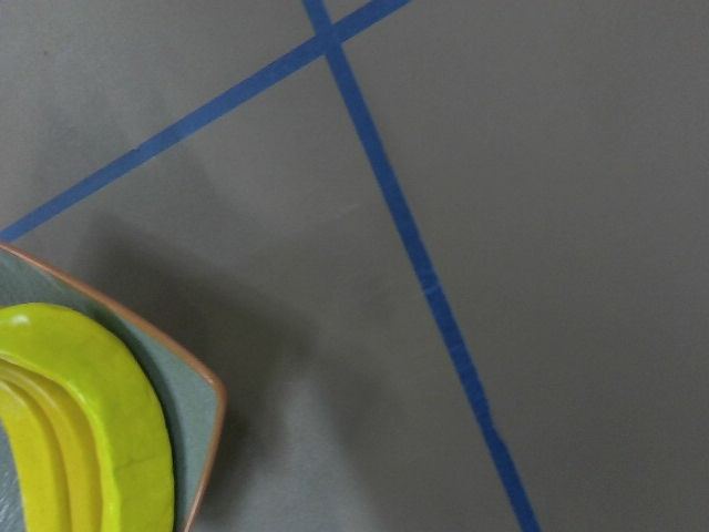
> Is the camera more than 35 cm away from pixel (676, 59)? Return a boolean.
False
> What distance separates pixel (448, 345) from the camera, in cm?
27.4 cm.
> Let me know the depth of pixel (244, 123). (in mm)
284 mm.
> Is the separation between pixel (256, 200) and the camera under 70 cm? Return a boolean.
True
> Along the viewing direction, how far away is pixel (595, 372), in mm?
254 mm.
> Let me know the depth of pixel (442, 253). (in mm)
265 mm.
